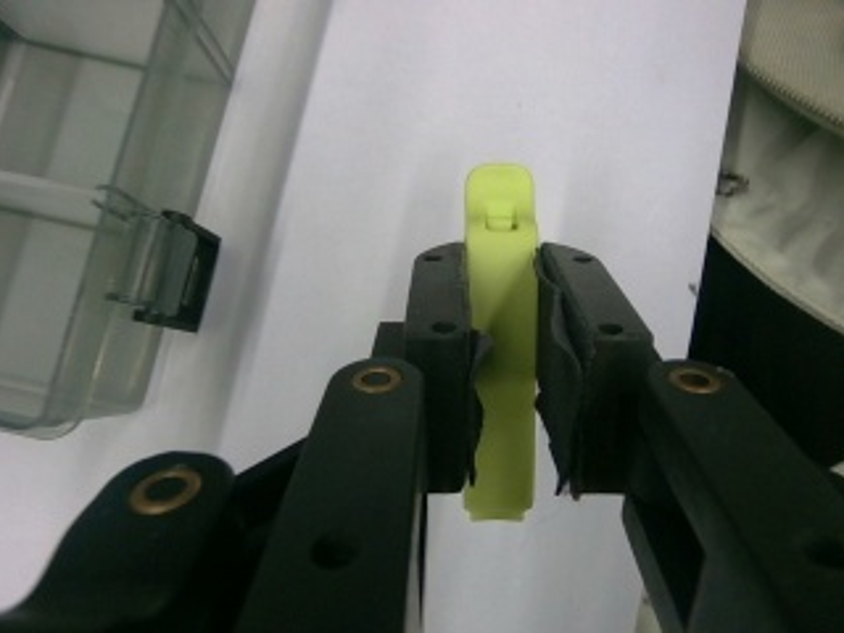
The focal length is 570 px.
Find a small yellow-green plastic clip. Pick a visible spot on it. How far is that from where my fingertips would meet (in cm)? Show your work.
Where the fingertips would meet: at (515, 326), depth ≈ 11.2 cm
Small yellow-green plastic clip: at (499, 228), depth ≈ 9.6 cm
Forward = object depth - fingertip depth = 9.6 - 11.2 = -1.6 cm
Right of the fingertips ≈ -0.4 cm
Down from the fingertips ≈ -1.7 cm
Distance = sqrt(forward^2 + right^2 + down^2) = sqrt((-1.6)^2 + (-0.4)^2 + (-1.7)^2) = 2.4 cm
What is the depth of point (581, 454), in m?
0.083
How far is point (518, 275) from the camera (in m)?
0.095
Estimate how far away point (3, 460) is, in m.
0.151
